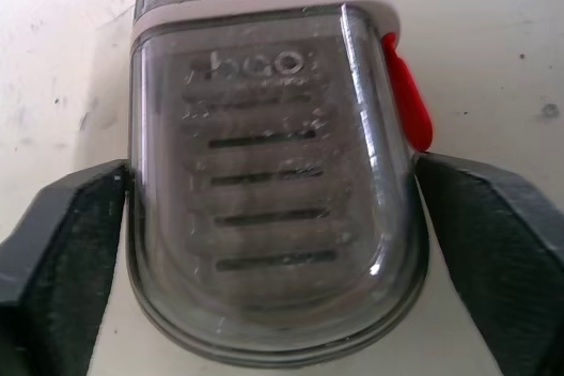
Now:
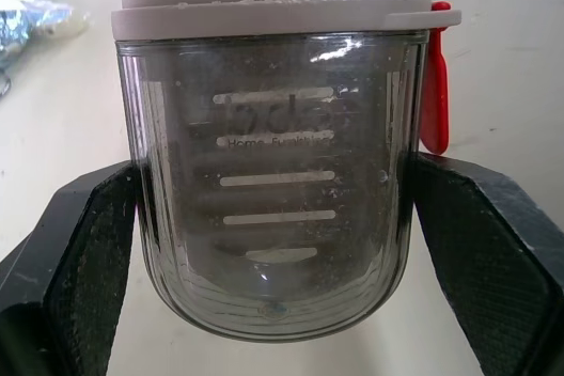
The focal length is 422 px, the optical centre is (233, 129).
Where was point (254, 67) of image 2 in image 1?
moved
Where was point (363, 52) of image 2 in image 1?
moved
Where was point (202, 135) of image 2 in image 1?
moved
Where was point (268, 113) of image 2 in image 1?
moved
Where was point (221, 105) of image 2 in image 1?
moved
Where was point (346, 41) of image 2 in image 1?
moved
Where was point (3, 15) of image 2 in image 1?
out of view
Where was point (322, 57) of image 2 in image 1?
moved
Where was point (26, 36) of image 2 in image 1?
out of view
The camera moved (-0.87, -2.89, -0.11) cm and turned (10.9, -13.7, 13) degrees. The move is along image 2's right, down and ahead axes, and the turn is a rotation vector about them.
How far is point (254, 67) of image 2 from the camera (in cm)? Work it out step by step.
Same point in image 1: it moved, so can't triangulate
Estimated depth ≈ 8.2 cm
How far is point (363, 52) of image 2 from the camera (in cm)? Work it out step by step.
Same point in image 1: it moved, so can't triangulate
Estimated depth ≈ 8.2 cm
